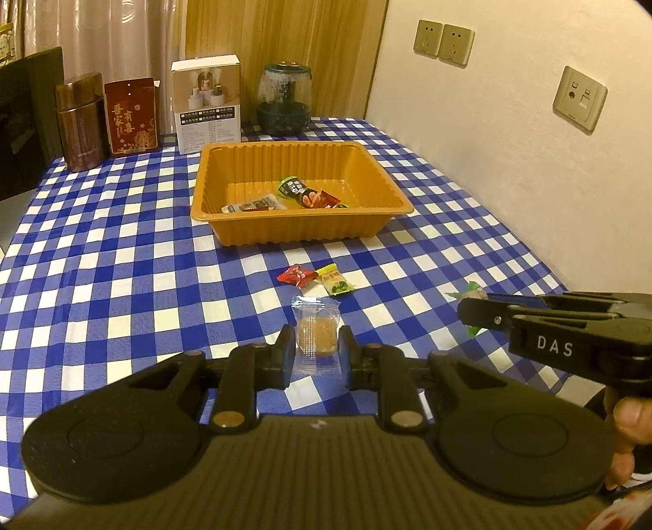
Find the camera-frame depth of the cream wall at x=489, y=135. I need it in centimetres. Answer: 48.5 cm
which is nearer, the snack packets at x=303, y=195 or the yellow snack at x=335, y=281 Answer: The yellow snack
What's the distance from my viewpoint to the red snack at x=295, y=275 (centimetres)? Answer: 33.4 cm
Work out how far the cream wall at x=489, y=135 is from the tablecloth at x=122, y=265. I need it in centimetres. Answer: 64.6 cm
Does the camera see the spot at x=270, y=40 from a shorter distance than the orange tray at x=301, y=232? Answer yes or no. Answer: No
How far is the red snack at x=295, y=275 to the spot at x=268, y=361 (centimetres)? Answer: 23.8 cm
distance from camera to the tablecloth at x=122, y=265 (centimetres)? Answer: 32.3 cm
